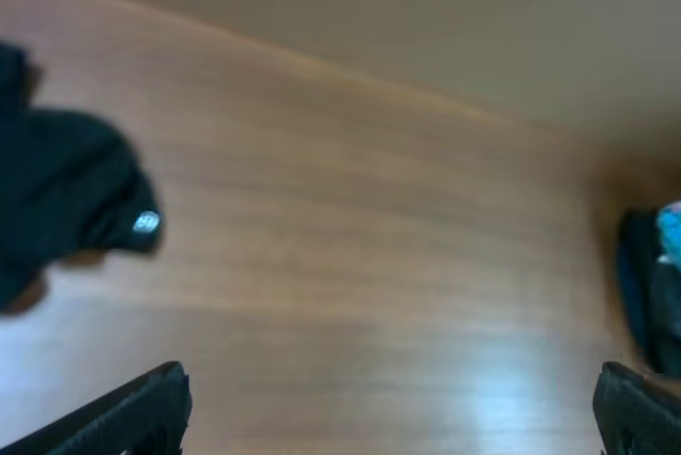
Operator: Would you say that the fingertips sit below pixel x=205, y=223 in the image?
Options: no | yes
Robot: yes
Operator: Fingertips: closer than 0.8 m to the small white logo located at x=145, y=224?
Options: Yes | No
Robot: Yes
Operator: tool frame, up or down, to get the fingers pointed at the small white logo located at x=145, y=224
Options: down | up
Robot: down
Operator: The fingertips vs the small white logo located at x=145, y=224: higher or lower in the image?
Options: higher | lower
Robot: lower
